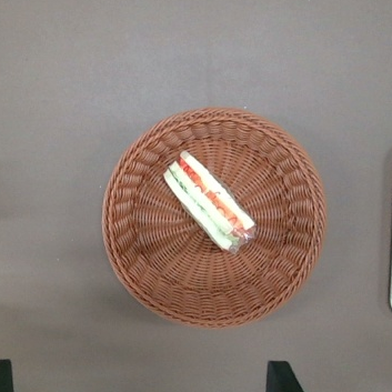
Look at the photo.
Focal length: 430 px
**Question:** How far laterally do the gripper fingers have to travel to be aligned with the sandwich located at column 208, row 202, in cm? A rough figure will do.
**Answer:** Maybe 5 cm right.

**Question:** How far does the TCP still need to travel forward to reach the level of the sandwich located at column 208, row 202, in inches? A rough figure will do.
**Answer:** Around 14 in forward.

